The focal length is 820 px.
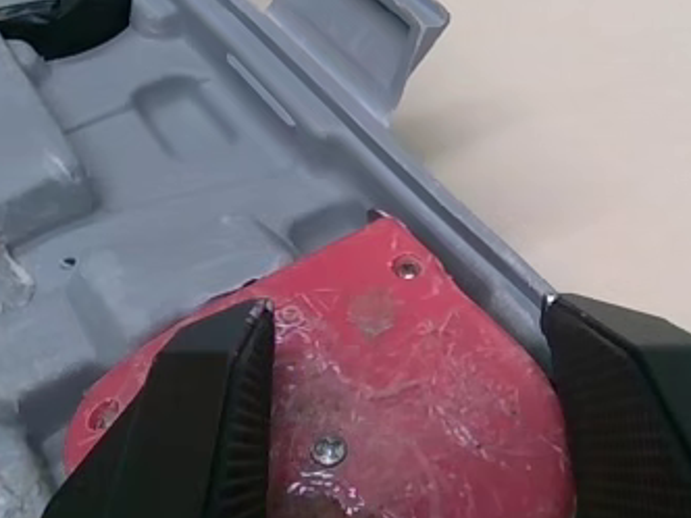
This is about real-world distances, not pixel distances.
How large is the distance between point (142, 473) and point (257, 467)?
17mm

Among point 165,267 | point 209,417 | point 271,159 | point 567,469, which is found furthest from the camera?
point 271,159

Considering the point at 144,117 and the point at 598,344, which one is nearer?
the point at 598,344

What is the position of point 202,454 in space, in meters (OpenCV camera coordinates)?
(-0.011, 0.016, 0.065)

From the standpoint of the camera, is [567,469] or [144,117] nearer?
[567,469]

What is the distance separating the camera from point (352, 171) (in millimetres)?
146

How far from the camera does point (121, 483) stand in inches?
2.51

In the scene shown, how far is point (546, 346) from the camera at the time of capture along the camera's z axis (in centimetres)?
10.9

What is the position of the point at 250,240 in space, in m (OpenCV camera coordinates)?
(-0.015, -0.003, 0.128)

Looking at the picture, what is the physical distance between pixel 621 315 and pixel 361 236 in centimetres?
4.7

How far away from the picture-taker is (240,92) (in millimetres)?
167

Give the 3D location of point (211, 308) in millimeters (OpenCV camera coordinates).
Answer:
(-20, 7, 119)

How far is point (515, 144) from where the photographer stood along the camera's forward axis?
0.178m

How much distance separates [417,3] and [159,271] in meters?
0.063

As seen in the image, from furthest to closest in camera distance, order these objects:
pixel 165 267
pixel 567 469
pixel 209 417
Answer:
pixel 165 267 > pixel 567 469 > pixel 209 417

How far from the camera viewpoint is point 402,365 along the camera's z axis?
0.104 metres

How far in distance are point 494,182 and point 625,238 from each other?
0.029 m

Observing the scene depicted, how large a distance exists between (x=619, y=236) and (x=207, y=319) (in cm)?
10.1

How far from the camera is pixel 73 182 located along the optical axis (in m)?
0.142

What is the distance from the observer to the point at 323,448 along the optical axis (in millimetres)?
96

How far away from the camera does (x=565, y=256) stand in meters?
0.157

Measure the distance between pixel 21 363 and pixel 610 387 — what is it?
84mm

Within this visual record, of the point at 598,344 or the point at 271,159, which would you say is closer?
the point at 598,344
